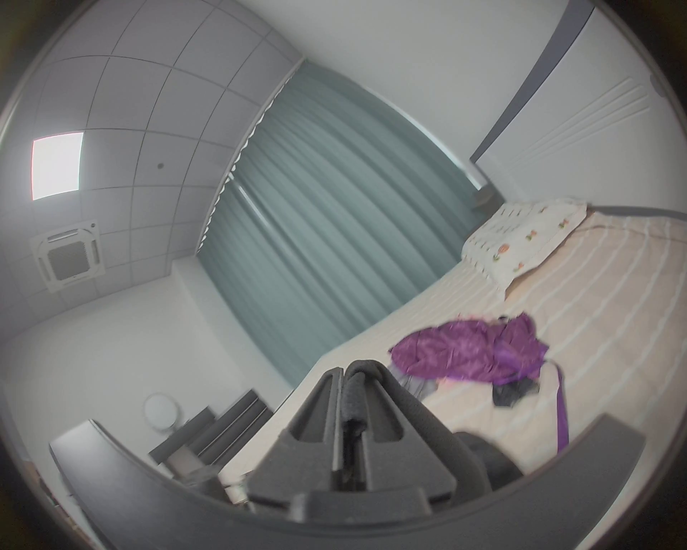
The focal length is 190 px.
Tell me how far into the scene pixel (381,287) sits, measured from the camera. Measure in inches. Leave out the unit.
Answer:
65.9
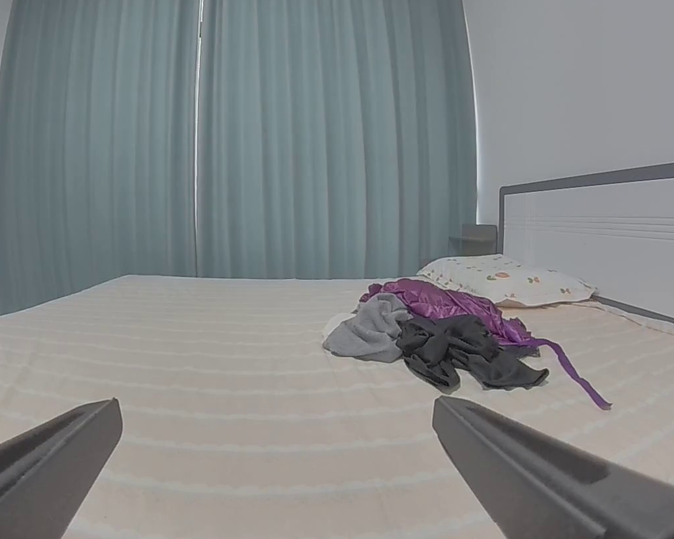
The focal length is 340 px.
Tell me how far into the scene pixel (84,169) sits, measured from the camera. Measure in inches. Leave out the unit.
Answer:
68.1
